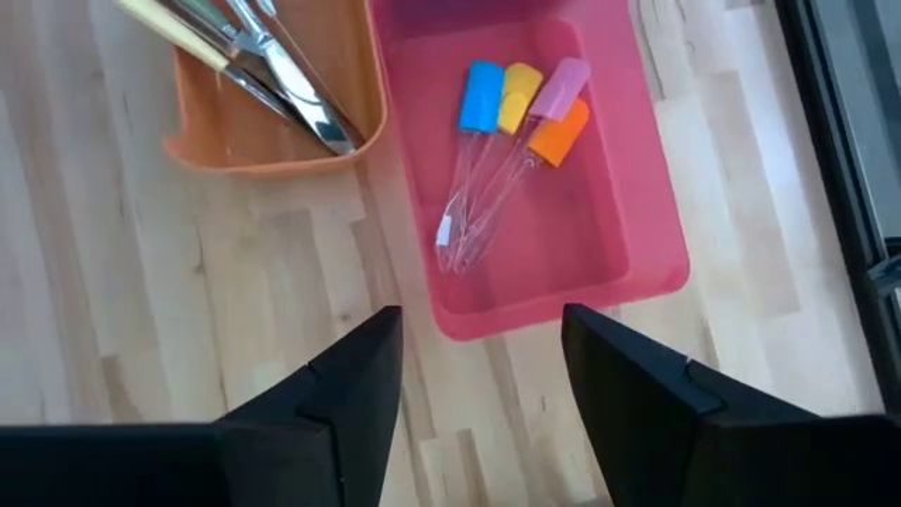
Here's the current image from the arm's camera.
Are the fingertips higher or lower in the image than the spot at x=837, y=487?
higher

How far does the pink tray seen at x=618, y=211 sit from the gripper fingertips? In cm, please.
~31.5 cm

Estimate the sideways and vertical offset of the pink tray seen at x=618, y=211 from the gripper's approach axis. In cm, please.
right 13.4 cm and down 5.2 cm

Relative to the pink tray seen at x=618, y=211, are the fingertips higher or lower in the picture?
lower

